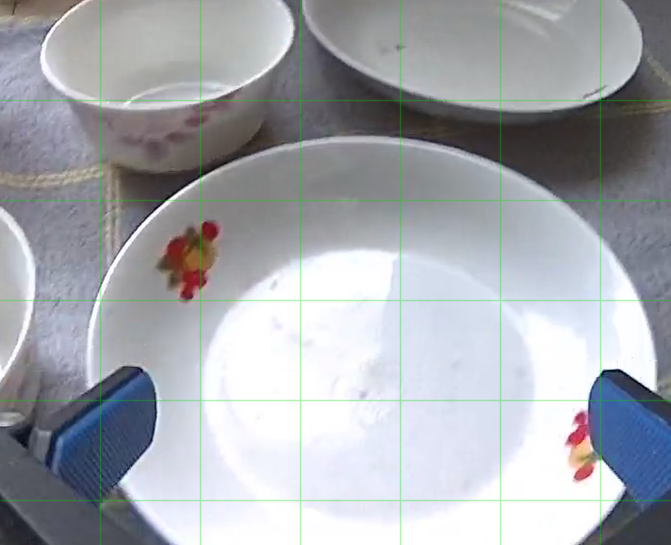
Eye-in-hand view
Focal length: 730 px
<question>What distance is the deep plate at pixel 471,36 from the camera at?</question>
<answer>The camera sees the deep plate at pixel 471,36 at a depth of 389 mm.</answer>
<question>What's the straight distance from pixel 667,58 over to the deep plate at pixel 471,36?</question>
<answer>distance from pixel 667,58 to the deep plate at pixel 471,36 is roughly 123 mm</answer>
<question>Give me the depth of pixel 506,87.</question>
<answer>The range from the camera to pixel 506,87 is 358 mm.</answer>
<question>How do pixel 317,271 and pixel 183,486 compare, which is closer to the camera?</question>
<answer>Between pixel 317,271 and pixel 183,486, the lens is nearest to pixel 183,486.</answer>
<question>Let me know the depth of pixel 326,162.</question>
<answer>In camera coordinates, pixel 326,162 has a depth of 280 mm.</answer>
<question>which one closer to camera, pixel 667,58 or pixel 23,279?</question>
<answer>In this photo, of pixel 667,58 and pixel 23,279, the one closer to the camera is pixel 23,279.</answer>
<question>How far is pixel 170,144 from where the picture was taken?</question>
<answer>Measured from the camera, pixel 170,144 is 283 mm away.</answer>
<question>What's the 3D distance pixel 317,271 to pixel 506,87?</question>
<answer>The vector from pixel 317,271 to pixel 506,87 has a length of 157 mm.</answer>
